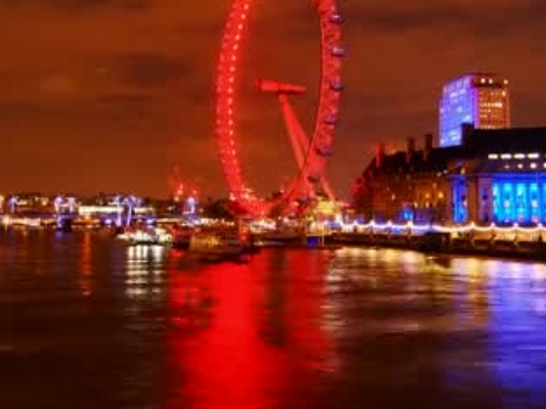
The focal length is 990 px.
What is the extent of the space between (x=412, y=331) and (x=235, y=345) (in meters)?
5.77

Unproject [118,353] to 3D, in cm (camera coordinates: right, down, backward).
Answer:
(-375, 363, -2406)

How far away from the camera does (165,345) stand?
25.5 m

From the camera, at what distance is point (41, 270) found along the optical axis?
218 ft

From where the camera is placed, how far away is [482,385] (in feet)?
62.9

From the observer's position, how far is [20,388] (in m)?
19.3

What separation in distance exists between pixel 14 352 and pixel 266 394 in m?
8.76

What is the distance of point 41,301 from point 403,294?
15.2 meters

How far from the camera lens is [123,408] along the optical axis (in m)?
17.2

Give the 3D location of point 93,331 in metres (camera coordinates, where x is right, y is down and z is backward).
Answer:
(-5.24, 3.71, -29.00)

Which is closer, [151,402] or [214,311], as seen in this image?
[151,402]

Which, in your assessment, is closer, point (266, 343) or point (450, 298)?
point (266, 343)

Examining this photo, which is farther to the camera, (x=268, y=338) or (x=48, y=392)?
(x=268, y=338)

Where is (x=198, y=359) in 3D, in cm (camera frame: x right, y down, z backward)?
(-172, 357, -2289)

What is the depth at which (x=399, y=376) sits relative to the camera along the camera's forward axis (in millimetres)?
20355

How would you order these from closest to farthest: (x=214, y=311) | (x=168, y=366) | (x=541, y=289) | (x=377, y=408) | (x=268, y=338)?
(x=377, y=408) < (x=168, y=366) < (x=268, y=338) < (x=214, y=311) < (x=541, y=289)

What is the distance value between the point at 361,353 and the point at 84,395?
7.65 m

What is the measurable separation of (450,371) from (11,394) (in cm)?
895

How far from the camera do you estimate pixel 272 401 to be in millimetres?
17680

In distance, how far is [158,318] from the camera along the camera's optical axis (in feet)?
106

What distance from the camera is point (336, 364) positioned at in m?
22.0

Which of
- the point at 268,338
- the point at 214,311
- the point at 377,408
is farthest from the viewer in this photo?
the point at 214,311

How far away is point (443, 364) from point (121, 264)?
2102 inches
